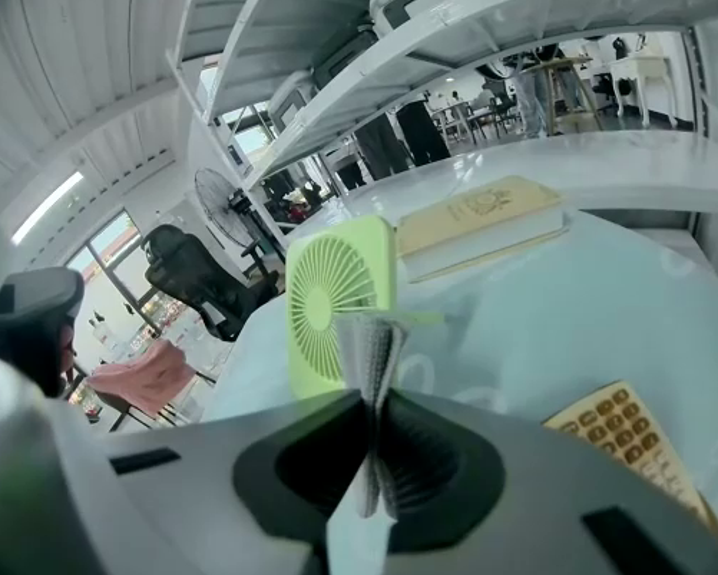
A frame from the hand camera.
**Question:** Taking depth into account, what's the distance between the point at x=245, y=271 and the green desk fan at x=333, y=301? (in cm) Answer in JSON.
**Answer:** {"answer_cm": 394.0}

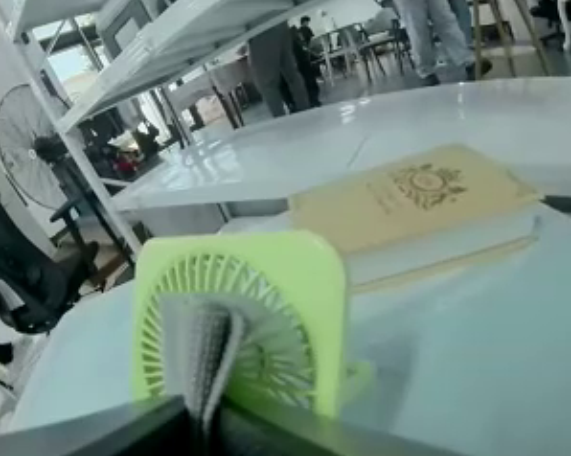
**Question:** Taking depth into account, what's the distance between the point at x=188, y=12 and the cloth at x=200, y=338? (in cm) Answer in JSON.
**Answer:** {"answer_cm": 56.6}

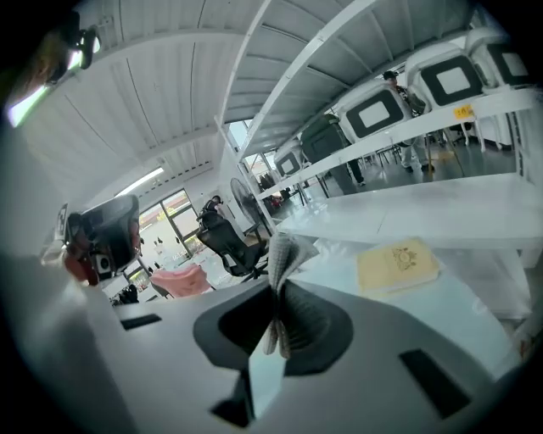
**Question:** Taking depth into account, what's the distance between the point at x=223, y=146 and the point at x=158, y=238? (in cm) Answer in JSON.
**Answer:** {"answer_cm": 334.6}

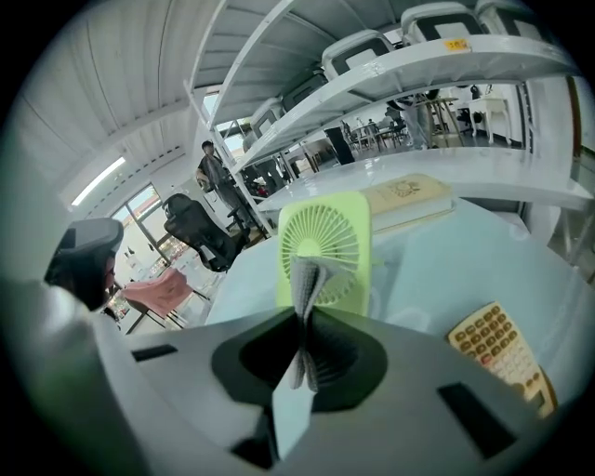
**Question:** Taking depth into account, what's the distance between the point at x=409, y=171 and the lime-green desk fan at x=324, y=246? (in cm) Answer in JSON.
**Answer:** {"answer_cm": 57.0}

